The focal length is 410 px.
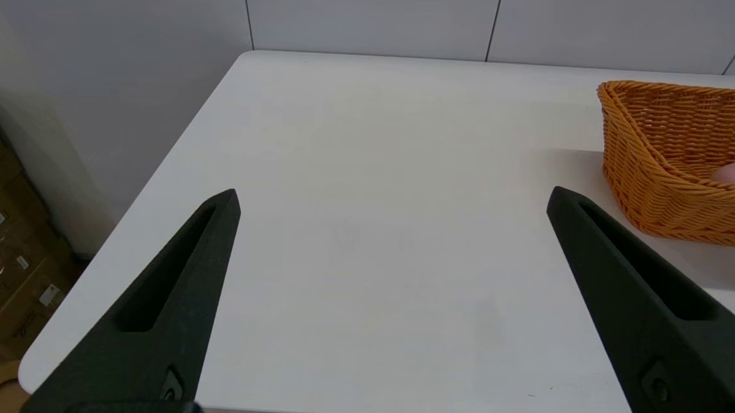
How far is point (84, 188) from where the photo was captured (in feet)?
2.948

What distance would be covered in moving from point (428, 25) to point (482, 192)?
0.342m

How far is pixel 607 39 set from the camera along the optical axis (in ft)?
2.164

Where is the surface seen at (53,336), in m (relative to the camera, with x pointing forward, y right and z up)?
(0.298, -0.231, -0.095)

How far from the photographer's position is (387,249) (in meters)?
0.380

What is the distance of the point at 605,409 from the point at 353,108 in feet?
1.430

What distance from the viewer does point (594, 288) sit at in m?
0.097

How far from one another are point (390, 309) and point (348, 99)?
0.343 m

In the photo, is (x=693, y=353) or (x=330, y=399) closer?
(x=693, y=353)

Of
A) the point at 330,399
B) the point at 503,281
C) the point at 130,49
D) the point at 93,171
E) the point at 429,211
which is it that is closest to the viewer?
the point at 330,399

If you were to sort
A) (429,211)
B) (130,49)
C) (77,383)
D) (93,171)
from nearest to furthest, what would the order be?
(77,383) < (429,211) < (130,49) < (93,171)

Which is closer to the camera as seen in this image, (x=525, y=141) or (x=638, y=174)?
(x=638, y=174)

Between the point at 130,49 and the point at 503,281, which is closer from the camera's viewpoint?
the point at 503,281

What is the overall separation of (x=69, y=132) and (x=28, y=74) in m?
0.118

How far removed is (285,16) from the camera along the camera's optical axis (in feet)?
2.134

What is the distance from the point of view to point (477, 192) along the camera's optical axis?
447 millimetres

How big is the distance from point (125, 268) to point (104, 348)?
1.066 ft

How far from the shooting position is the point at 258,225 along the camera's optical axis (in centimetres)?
39.4

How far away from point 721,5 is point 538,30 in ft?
0.858

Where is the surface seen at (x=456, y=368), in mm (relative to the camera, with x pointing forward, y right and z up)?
(297, 65, -119)

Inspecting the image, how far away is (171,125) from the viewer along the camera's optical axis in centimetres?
77.9

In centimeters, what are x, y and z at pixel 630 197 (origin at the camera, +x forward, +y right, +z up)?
(40.5, 26.2, 0.9)

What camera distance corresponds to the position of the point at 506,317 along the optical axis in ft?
1.091
